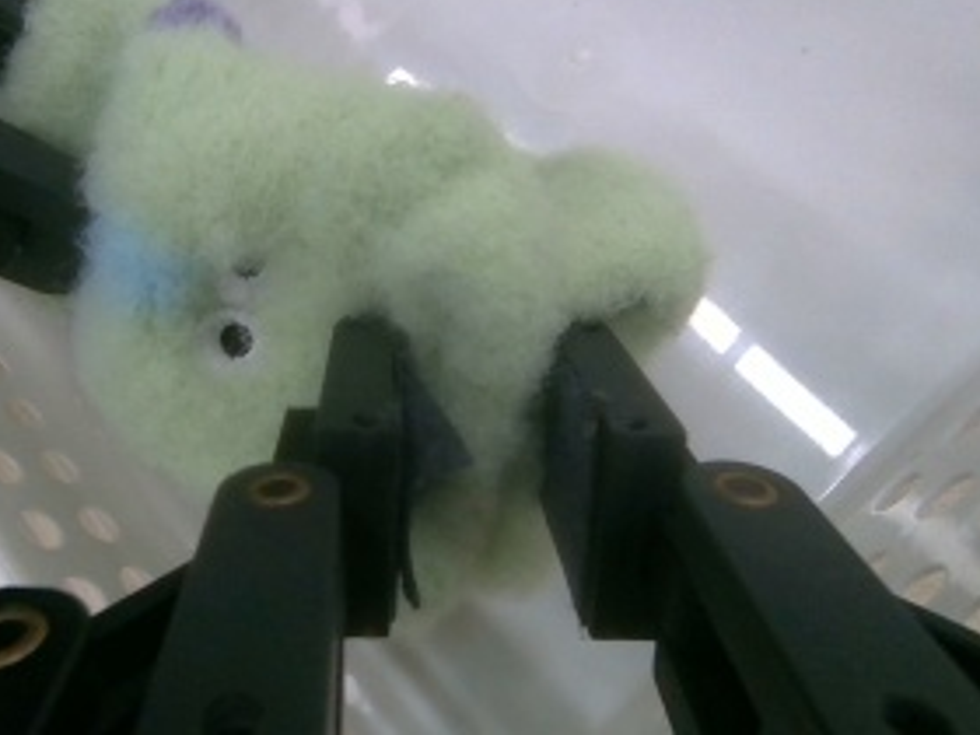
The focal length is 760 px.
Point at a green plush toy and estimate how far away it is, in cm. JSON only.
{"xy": [309, 197], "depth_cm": 9.1}
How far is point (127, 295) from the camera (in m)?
0.100
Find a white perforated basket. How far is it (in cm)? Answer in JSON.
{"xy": [855, 57], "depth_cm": 15.0}
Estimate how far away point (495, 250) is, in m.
0.084
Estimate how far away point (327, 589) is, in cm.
5.3
